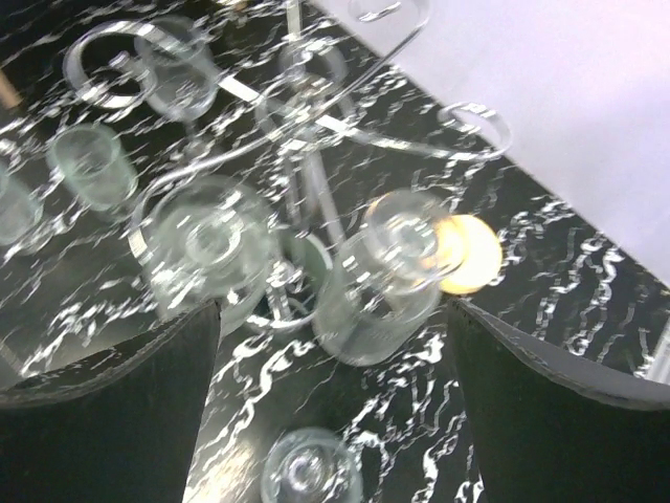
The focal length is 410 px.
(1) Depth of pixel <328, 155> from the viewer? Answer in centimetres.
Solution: 62.9
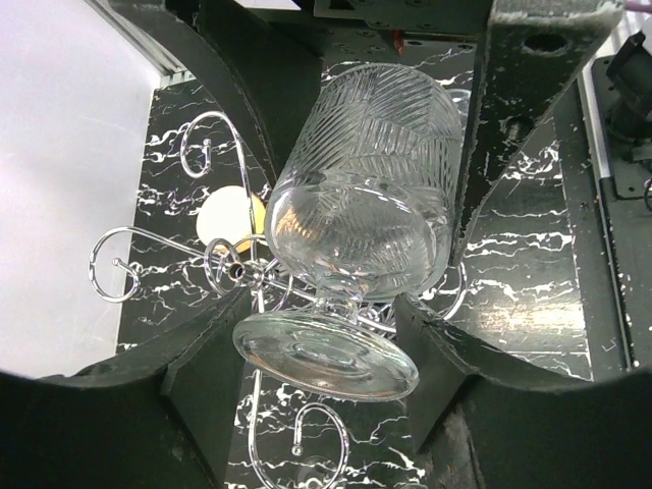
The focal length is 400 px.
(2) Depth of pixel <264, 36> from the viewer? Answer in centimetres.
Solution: 13.8
